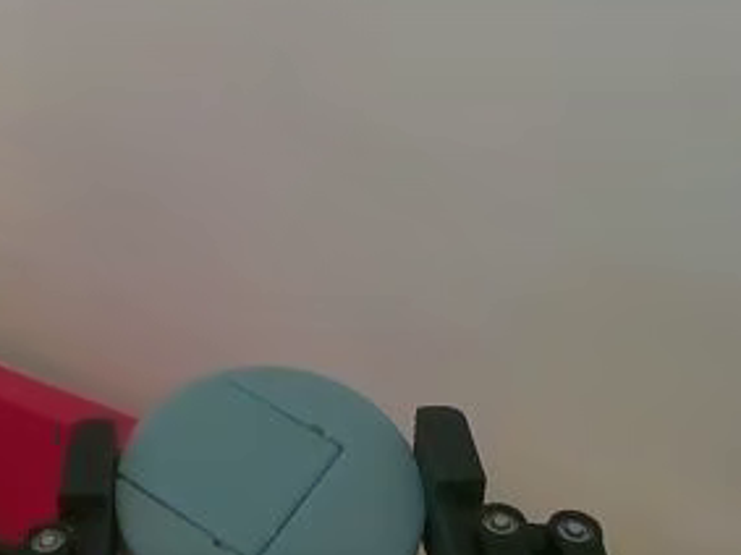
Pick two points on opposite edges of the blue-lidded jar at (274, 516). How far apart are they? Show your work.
Physical span: about 4.7 cm
Endpoints: (119, 522), (423, 511)
Apparent span = sqrt((423 - 119)^2 + (522 - 511)^2) = 304 px
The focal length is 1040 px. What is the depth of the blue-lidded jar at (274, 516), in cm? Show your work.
Depth = focal length * physical span / apparent span = 1040 * 4.7 / 304 = 16.1 cm
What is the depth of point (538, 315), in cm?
35.4
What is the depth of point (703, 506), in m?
0.356
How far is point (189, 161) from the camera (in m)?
0.399
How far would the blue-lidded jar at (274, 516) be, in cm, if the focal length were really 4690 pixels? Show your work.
Depth = focal length * physical span / apparent span = 4690 * 4.7 / 304 = 72.5 cm
